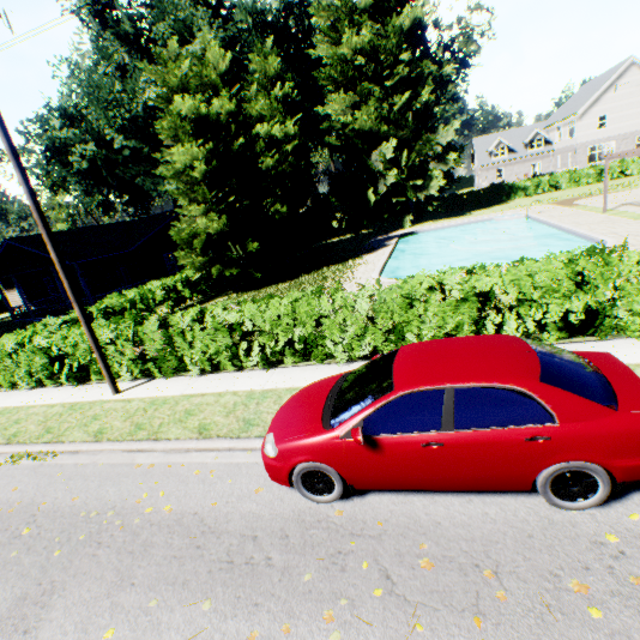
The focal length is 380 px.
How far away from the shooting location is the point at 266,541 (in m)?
4.66

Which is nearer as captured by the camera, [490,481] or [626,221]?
[490,481]

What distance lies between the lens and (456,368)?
4566 mm

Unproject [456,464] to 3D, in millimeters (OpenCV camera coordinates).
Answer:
(1583, 1694, 4334)

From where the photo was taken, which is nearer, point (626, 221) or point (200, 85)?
point (626, 221)

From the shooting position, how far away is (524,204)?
37.3 metres

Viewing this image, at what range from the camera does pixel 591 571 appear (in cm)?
351

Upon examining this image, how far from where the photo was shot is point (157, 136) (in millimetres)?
36340

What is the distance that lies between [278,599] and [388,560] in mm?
1253

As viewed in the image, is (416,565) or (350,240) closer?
(416,565)

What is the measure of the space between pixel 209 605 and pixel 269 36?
67.6 metres

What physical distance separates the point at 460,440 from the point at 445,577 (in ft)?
4.59

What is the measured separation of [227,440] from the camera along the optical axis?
6980 mm

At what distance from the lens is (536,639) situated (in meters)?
3.05

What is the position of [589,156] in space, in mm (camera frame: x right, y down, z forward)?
(36421, -21875, 53063)

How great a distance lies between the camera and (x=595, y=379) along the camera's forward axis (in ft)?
14.3

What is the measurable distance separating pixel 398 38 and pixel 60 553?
41.7 m

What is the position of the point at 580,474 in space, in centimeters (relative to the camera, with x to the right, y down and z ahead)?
(285, 170, 405)

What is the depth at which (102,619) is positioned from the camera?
161 inches

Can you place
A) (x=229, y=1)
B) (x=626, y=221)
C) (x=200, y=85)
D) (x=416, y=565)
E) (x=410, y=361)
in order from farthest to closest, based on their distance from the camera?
(x=229, y=1), (x=200, y=85), (x=626, y=221), (x=410, y=361), (x=416, y=565)

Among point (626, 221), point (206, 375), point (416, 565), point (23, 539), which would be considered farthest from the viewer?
point (626, 221)

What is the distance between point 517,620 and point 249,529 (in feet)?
10.4

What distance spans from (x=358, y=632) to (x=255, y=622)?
106cm
